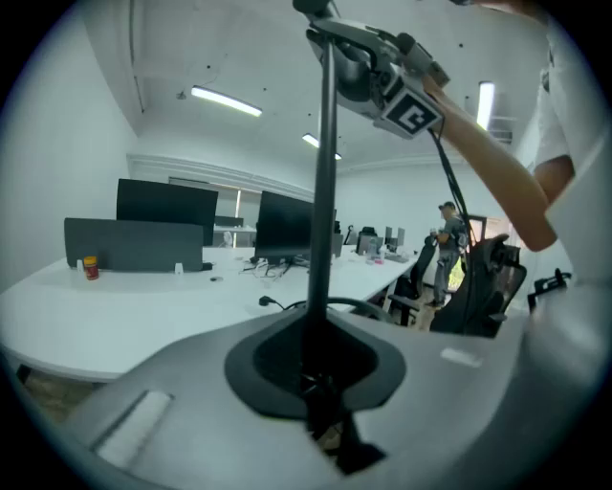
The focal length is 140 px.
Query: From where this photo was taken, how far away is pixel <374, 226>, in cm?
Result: 359.9cm
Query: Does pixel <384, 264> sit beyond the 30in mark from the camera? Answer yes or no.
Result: yes
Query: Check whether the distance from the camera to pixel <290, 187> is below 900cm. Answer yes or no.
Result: yes
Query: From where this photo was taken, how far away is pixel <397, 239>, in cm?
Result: 249.0cm
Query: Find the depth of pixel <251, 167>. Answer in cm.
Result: 332.7cm
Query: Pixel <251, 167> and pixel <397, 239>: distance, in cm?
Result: 376.5cm
